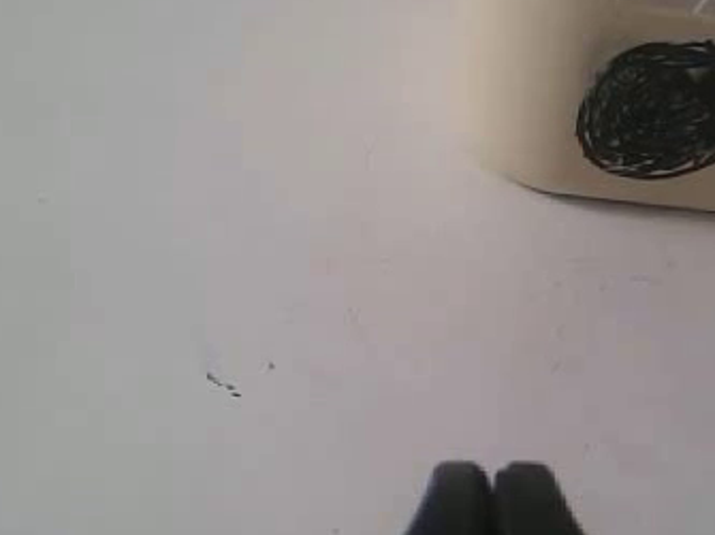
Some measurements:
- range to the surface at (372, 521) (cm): 28.4
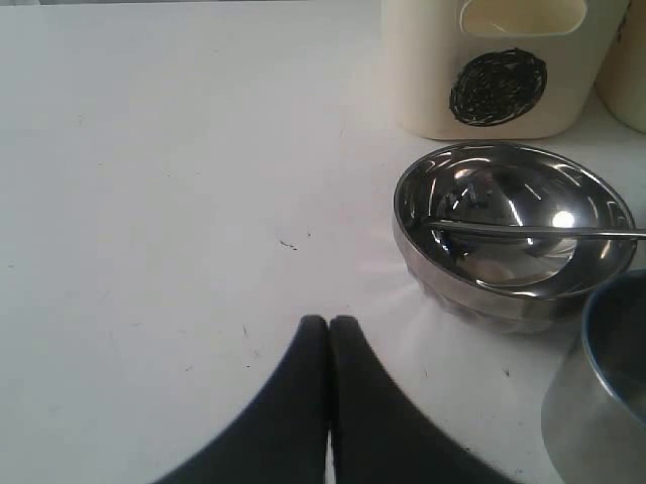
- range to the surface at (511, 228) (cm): 26.4
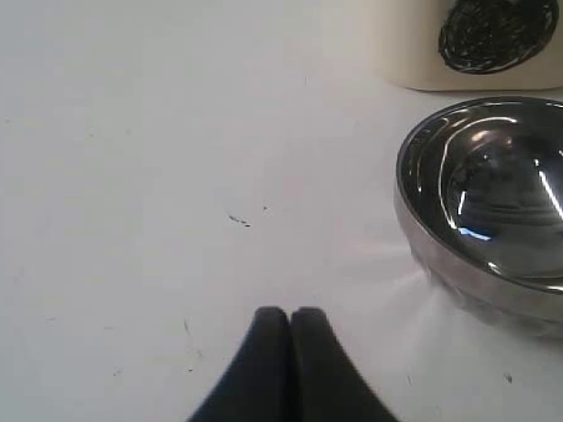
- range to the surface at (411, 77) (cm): 39.0
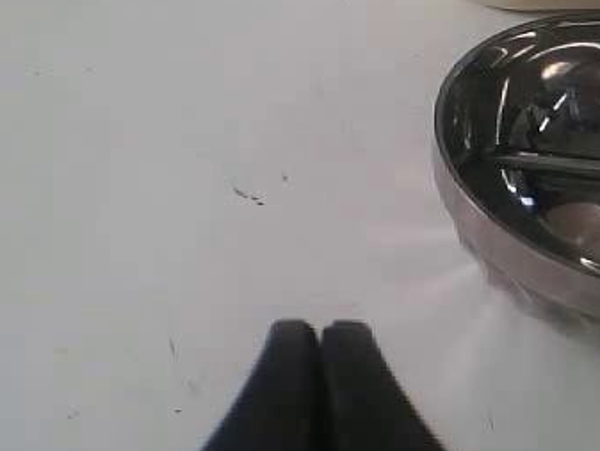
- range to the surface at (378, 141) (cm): 33.8
